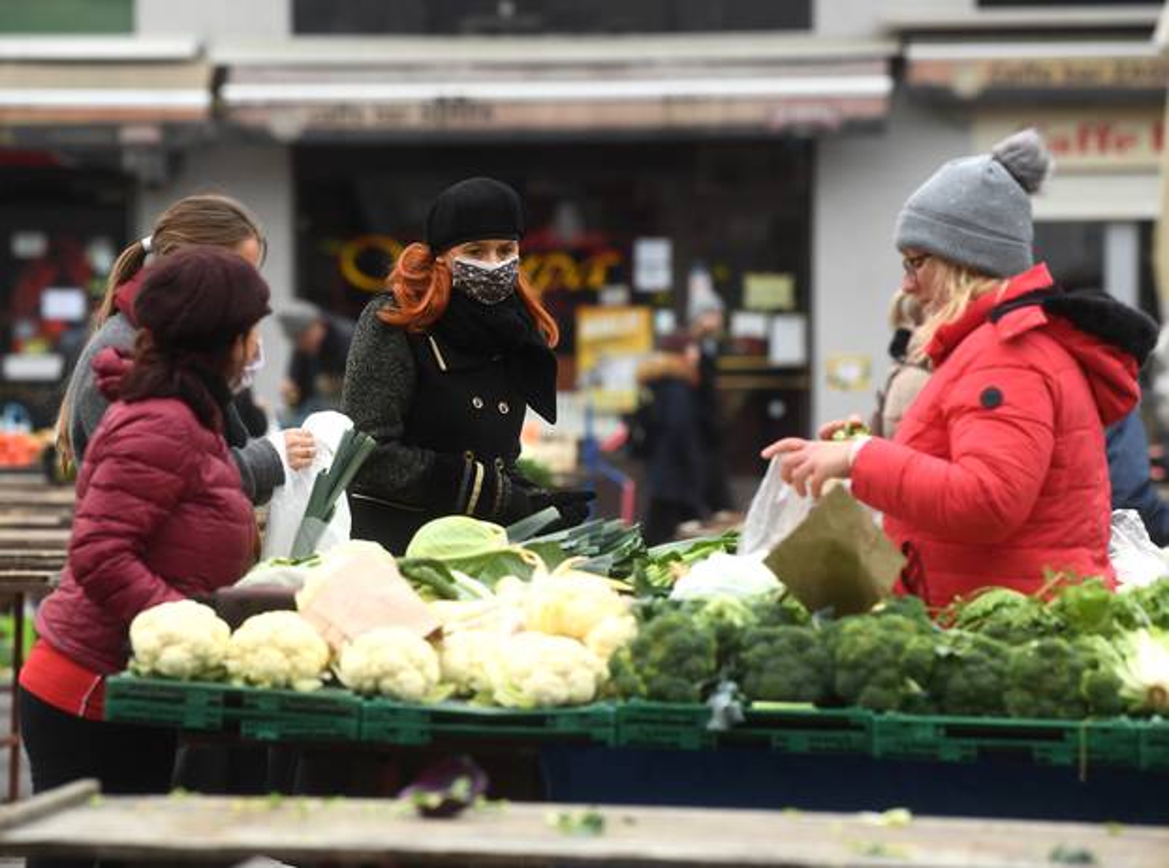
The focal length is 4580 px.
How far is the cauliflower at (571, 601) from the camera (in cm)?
878.9
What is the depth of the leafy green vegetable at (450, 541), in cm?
1007.0
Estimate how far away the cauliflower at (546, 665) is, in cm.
811.7
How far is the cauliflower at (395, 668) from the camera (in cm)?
814.8
